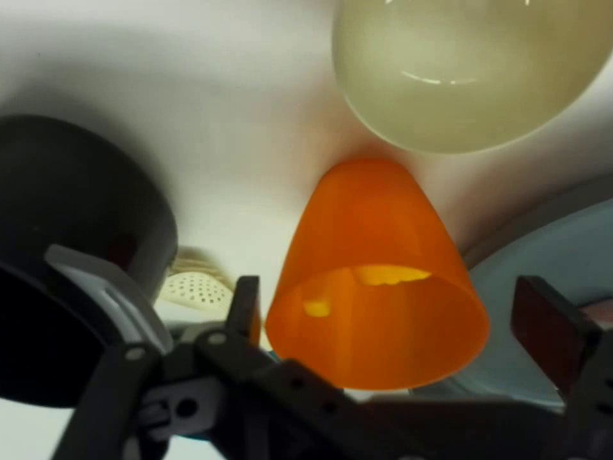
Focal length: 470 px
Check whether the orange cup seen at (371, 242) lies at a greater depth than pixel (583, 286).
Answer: No
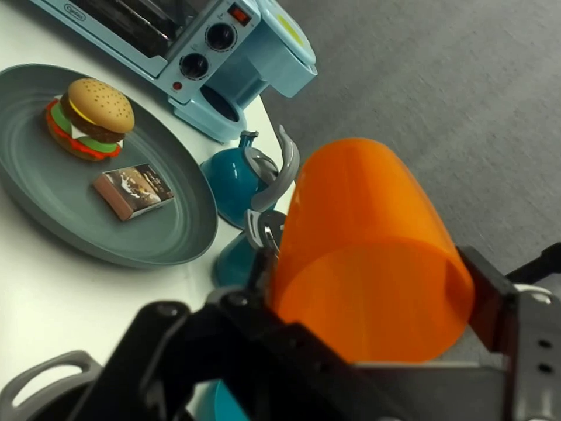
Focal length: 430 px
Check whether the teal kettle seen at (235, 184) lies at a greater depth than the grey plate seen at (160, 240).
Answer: Yes
